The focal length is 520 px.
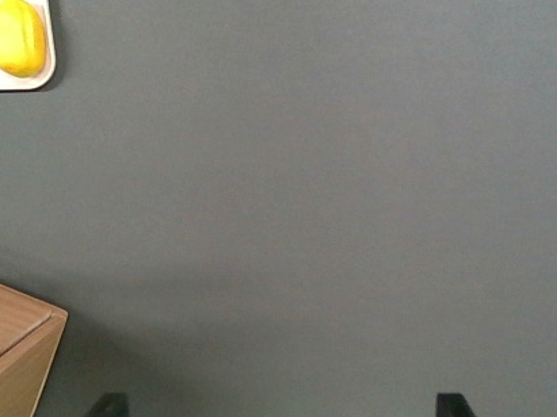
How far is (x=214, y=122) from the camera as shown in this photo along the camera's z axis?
617 millimetres

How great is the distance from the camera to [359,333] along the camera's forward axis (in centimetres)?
66.3

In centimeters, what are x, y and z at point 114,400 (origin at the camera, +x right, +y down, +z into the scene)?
(-4.2, 4.9, 13.5)

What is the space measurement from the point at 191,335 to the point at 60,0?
0.422 meters

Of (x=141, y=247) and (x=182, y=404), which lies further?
(x=182, y=404)

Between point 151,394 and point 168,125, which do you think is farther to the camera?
point 151,394

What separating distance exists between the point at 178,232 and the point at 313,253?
0.168 meters

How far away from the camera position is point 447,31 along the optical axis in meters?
0.581

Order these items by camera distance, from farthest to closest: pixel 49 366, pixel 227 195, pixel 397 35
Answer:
pixel 49 366 → pixel 227 195 → pixel 397 35

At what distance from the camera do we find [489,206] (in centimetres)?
62.0

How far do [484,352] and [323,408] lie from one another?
0.738 feet

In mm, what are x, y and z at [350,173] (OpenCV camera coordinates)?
(86, -41, 621)

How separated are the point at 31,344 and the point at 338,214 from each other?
382mm

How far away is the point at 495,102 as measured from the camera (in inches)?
23.39

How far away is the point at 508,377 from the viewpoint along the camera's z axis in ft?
2.183

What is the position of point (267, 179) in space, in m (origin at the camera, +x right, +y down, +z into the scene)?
(-0.012, -0.035, 0.627)

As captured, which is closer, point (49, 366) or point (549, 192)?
point (549, 192)

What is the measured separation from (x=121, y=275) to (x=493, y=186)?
18.54 inches

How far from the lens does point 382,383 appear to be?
26.63 inches

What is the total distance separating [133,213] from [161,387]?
0.779 feet

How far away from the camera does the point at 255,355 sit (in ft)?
2.219

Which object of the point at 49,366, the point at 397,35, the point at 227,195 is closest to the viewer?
the point at 397,35

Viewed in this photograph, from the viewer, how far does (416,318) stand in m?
0.655
